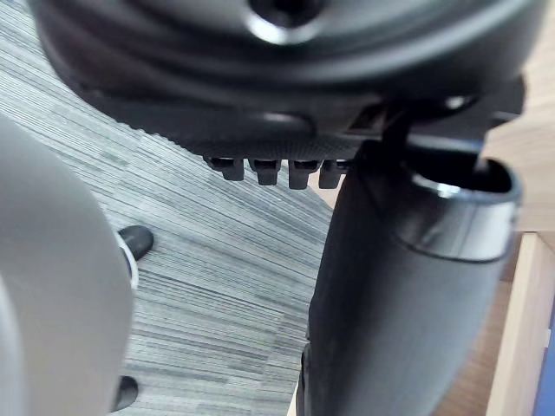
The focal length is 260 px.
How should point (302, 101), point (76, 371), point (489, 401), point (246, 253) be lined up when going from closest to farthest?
point (302, 101), point (76, 371), point (489, 401), point (246, 253)

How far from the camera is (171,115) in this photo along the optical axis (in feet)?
0.162

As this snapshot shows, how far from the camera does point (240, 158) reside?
8.2 cm

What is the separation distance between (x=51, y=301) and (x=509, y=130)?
1.385 ft

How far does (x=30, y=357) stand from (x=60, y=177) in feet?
0.334

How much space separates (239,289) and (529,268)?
58.7cm

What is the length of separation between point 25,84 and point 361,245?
0.685 m

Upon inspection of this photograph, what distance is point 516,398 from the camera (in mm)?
397

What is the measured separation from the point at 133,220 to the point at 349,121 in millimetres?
610

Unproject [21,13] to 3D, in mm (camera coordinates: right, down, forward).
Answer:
(-480, -374, 436)

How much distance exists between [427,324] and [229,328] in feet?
2.225

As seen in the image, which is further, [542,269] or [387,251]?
[542,269]

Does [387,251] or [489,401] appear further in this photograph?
[489,401]

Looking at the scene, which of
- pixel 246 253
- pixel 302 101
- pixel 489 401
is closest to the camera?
pixel 302 101

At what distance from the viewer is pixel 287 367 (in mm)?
728

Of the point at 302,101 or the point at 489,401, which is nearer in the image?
the point at 302,101

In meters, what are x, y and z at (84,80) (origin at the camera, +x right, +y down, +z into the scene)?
(-0.034, -0.024, 0.043)

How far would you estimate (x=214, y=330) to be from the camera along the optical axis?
63.3 centimetres

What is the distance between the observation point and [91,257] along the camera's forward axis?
0.301ft

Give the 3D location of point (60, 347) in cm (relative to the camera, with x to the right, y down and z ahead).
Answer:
(-6.5, 3.6, 7.3)

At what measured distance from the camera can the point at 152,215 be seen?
57.1 centimetres

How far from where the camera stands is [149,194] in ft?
1.864

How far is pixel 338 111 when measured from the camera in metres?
0.045
